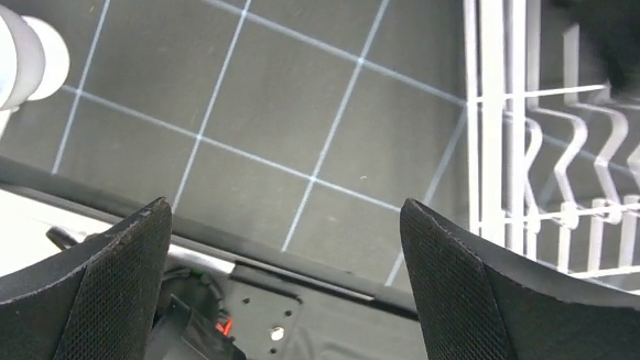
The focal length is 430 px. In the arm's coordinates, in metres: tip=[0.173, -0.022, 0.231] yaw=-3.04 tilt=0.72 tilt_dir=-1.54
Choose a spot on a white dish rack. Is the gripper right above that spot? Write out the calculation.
White dish rack: pixel (572, 216)
Going straight down, the gripper lands at: (271, 137)
Error right in the image ≈ 0.276 m
Error up in the image ≈ -0.073 m
Image right, in the arm's axes = (cos(yaw), sin(yaw)) = (cos(-3.04), sin(-3.04)) = (-0.995, -0.101)
Image up, in the arm's axes = (-sin(yaw), cos(yaw)) = (0.101, -0.995)
Move = error right * image right + error up * image up = 0.276 * (-0.995, -0.101) + (-0.073) * (0.101, -0.995) = (-0.282, 0.045) m
Target = tip + move = (0.173, -0.022) + (-0.282, 0.045) = (-0.109, 0.023) m
Distance to move = sqrt((-0.282)^2 + 0.045^2) = 0.286 m
Lined up (within 0.02 m)? 0.286 >= 0.02, so no
